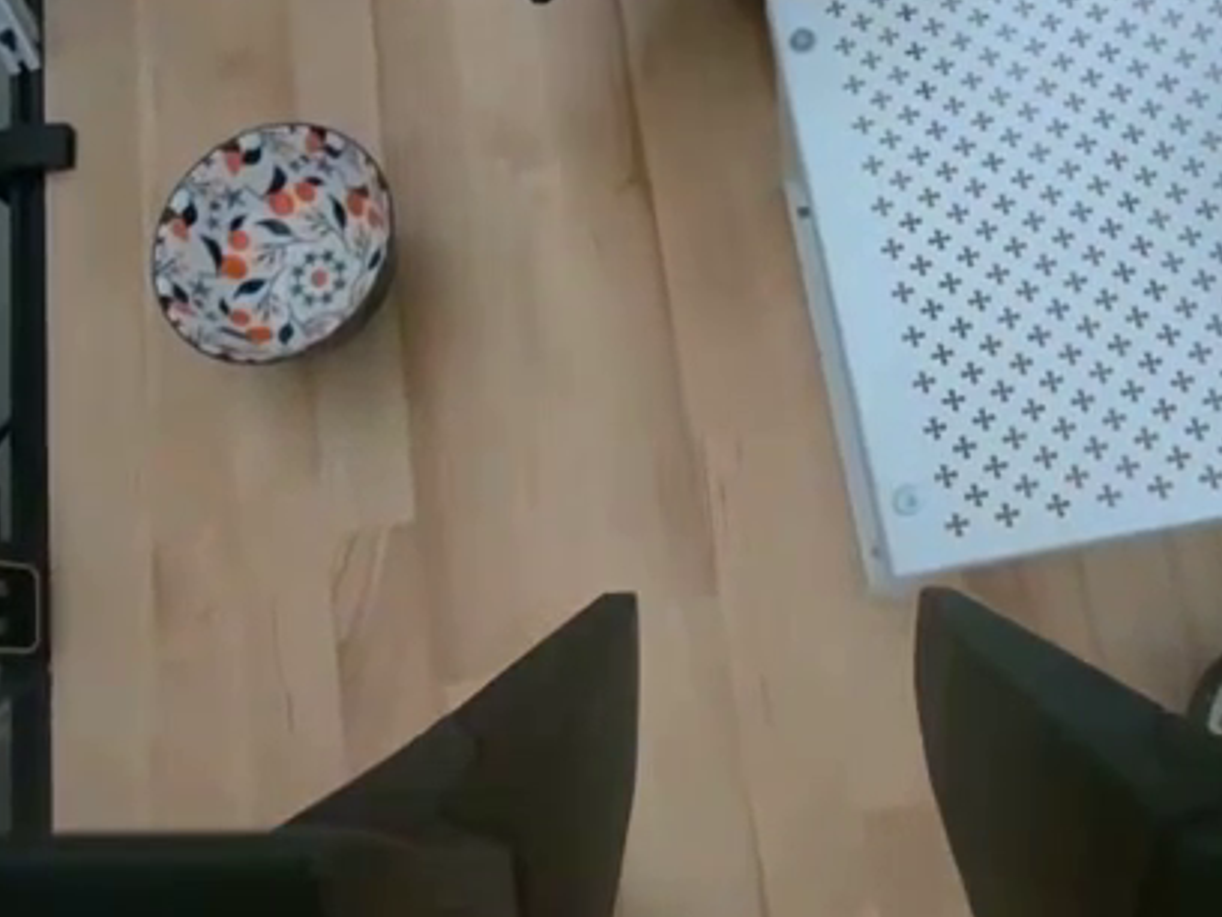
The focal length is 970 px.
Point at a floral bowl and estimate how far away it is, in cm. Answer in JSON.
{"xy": [271, 265], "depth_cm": 49.8}
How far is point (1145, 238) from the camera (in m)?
0.323
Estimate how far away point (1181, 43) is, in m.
0.334
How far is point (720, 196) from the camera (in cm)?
48.9
